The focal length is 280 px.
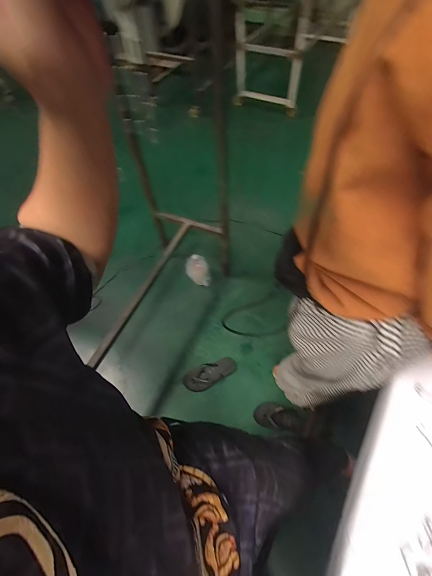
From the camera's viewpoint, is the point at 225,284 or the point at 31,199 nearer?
the point at 31,199

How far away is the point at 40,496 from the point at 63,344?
0.103 m

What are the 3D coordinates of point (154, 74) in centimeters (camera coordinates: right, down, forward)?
(-49.7, -172.3, 224.8)

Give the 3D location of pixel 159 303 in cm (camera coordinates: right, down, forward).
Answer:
(-29.7, 8.2, 147.5)

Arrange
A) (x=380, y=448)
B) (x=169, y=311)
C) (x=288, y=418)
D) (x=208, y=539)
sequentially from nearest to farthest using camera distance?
1. (x=208, y=539)
2. (x=380, y=448)
3. (x=288, y=418)
4. (x=169, y=311)

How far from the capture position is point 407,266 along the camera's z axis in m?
0.274

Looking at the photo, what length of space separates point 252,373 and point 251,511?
33.80 inches

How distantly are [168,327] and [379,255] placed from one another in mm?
1235

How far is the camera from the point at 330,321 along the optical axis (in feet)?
1.376

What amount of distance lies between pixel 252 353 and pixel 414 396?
89.6 centimetres

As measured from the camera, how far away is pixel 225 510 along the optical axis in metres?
0.367

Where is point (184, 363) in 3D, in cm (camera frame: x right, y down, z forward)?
(-15.1, 36.2, 133.4)

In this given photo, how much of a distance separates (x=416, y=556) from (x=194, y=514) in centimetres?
27.5

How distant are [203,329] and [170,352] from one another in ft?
0.642

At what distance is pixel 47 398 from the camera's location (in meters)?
0.207

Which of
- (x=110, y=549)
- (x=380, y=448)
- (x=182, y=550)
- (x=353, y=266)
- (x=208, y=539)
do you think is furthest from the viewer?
(x=380, y=448)

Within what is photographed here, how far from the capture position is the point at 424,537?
1.147 feet

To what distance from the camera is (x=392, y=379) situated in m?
0.452

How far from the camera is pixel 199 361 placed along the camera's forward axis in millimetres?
1338

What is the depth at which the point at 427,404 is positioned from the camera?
0.430m

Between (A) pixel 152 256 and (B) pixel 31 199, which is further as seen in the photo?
(A) pixel 152 256

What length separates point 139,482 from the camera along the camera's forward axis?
0.239 metres

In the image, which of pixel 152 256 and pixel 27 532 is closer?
pixel 27 532
